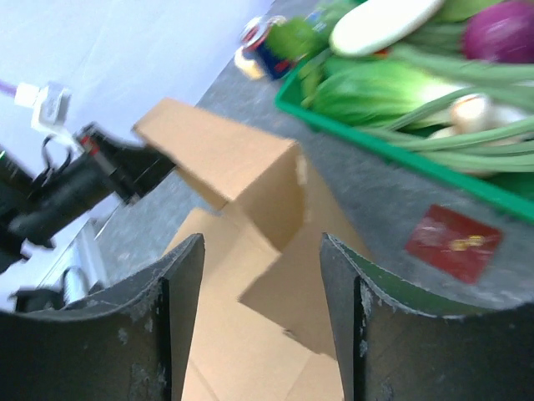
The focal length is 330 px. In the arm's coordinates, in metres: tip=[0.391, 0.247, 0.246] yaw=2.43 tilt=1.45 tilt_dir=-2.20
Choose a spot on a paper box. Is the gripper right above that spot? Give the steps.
Paper box: pixel (262, 347)
Going straight down, the gripper lands at: (393, 320)
Gap right in the image ≈ -0.157 m
Gap up in the image ≈ -0.011 m
Image right, in the arm's axes = (cos(yaw), sin(yaw)) = (cos(2.43), sin(2.43)) = (-0.757, 0.653)
Image up, in the arm's axes = (-sin(yaw), cos(yaw)) = (-0.653, -0.757)
Move = gap right × image right + gap up × image up = -0.157 × (-0.757, 0.653) + (-0.011) × (-0.653, -0.757) = (0.126, -0.094) m
Goal = tip + move = (0.391, 0.247) + (0.126, -0.094) = (0.517, 0.153) m
Distance to move = √(0.126² + (-0.094)²) = 0.157 m
Lined up (within 0.02 m)? 0.157 ≥ 0.02, so no
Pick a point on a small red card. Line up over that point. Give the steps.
Small red card: pixel (451, 241)
Going straight down, the gripper lands at: (393, 320)
Gap right in the image ≈ 0.071 m
Gap up in the image ≈ 0.065 m
Image right, in the arm's axes = (cos(yaw), sin(yaw)) = (cos(2.43), sin(2.43)) = (-0.757, 0.653)
Image up, in the arm's axes = (-sin(yaw), cos(yaw)) = (-0.653, -0.757)
Move = gap right × image right + gap up × image up = 0.071 × (-0.757, 0.653) + 0.065 × (-0.653, -0.757) = (-0.096, -0.003) m
Goal = tip + move = (0.391, 0.247) + (-0.096, -0.003) = (0.295, 0.244) m
Distance to move = √((-0.096)² + (-0.003)²) = 0.096 m
Lined up before moving (within 0.02 m)? 0.096 ≥ 0.02, so no
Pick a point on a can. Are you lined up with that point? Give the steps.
Can: pixel (256, 31)
Going straight down, the gripper lands at: (393, 320)
Gap right in the image ≈ -0.068 m
Gap up in the image ≈ 0.355 m
Image right, in the arm's axes = (cos(yaw), sin(yaw)) = (cos(2.43), sin(2.43)) = (-0.757, 0.653)
Image up, in the arm's axes = (-sin(yaw), cos(yaw)) = (-0.653, -0.757)
Move = gap right × image right + gap up × image up = -0.068 × (-0.757, 0.653) + 0.355 × (-0.653, -0.757) = (-0.180, -0.313) m
Goal = tip + move = (0.391, 0.247) + (-0.180, -0.313) = (0.211, -0.066) m
Distance to move = √((-0.180)² + (-0.313)²) = 0.361 m
Lined up (within 0.02 m)? 0.361 ≥ 0.02, so no
